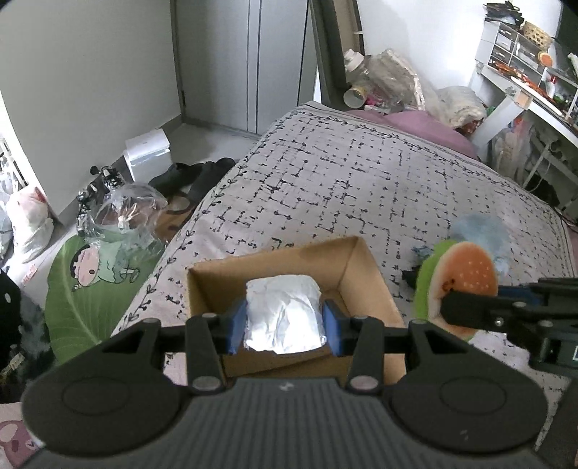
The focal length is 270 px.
* **camera range to the patterned bed cover located at (360,173) (centimetres):** 43.4
* **the surface at (221,282) range from camera (centimetres):** 22.9
* **more remote of the open cardboard box located at (347,260) and the surface at (505,163):** surface at (505,163)
